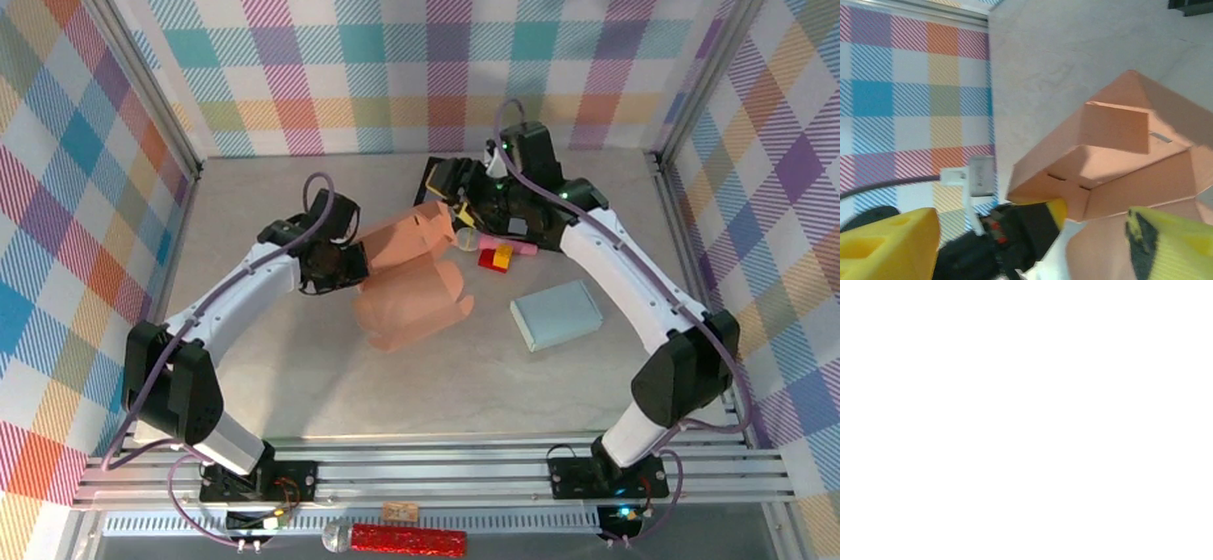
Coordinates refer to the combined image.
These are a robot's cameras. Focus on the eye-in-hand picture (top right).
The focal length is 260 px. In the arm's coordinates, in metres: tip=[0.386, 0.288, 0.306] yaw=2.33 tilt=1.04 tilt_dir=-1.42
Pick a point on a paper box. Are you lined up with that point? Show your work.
Paper box: at (1116, 155)
Spot straight below the gripper: (1205, 178)
Offset right in the picture ≈ -0.073 m
Offset up in the picture ≈ 0.014 m
Picture right, in the arm's axes = (cos(yaw), sin(yaw)) = (cos(2.33), sin(2.33)) = (-0.688, 0.725)
Picture up, in the arm's axes = (-sin(yaw), cos(yaw)) = (-0.725, -0.688)
Move = offset right × picture right + offset up × picture up = -0.073 × (-0.688, 0.725) + 0.014 × (-0.725, -0.688) = (0.040, -0.063) m
Goal = tip + move = (0.386, 0.288) + (0.040, -0.063) = (0.426, 0.225) m
Length of the move = √(0.040² + (-0.063)²) = 0.075 m
Lined up (within 0.02 m)? 0.075 ≥ 0.02, so no
